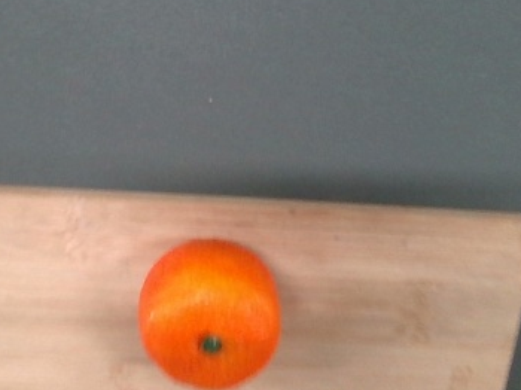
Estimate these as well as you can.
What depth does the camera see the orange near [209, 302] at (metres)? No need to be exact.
approximately 0.25 m
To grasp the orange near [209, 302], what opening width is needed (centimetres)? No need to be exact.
approximately 6 cm
